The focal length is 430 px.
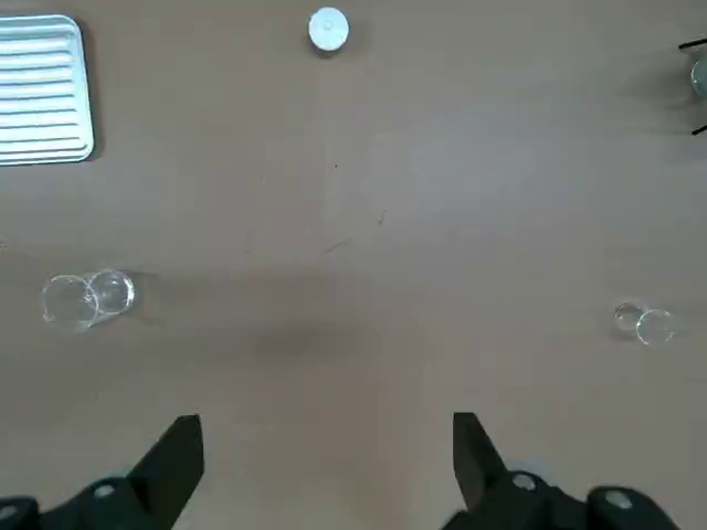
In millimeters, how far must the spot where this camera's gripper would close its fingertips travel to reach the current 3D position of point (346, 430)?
539

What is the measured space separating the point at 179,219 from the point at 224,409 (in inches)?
11.75

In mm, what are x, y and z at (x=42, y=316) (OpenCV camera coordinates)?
(-481, 76, 653)

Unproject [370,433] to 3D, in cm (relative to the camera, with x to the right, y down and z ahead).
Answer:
(2.4, 25.6, 65.7)

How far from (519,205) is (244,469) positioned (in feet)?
1.91

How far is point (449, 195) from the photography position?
610mm

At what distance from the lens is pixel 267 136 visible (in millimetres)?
609

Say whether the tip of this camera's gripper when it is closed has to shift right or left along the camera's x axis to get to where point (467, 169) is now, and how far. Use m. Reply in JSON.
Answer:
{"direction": "right", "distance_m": 0.168}

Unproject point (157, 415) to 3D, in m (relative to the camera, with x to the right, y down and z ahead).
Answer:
(-0.310, 0.234, 0.667)

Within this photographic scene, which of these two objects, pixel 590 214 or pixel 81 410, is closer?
pixel 590 214

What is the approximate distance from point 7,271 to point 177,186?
29.9cm

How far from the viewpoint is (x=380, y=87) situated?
0.60 meters

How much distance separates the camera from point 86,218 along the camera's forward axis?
0.63 meters

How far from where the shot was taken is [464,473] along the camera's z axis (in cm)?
12.5

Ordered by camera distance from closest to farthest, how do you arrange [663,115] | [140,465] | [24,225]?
[140,465], [663,115], [24,225]

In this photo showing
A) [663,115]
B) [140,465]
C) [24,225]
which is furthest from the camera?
[24,225]

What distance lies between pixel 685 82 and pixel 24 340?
1.03 m

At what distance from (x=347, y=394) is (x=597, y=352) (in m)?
0.38

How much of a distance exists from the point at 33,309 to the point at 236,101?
0.45 metres

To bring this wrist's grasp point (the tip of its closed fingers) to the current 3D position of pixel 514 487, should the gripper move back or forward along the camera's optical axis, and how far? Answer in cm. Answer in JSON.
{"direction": "back", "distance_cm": 6.1}

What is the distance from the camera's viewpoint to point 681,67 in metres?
0.58

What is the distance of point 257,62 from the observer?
0.60m

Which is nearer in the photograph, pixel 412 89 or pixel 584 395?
pixel 412 89

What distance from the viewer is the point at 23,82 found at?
2.000 feet

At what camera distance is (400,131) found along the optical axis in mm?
602

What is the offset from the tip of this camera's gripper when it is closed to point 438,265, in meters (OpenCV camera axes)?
(0.129, -0.057, 0.467)
